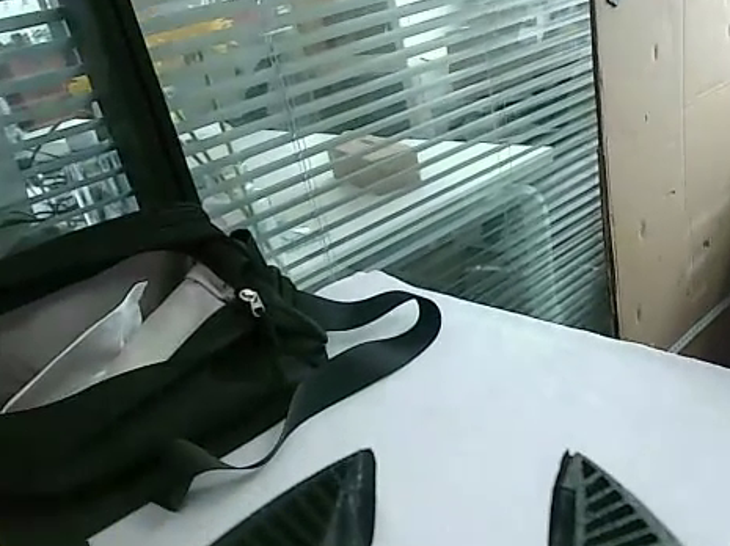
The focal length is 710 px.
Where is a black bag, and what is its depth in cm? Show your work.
Pixel: (46, 474)
Endpoints: (102, 225), (200, 472)
Size in the image = √((200 − 102)² + (472 − 225)²) = 266 px
Actual size ≈ 20.1 cm
Depth = focal length × actual size ÷ size in the image = 710 × 20.1 ÷ 266 = 53.7 cm
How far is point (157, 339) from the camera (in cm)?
53.2
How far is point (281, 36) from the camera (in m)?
0.789
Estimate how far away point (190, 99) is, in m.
0.743
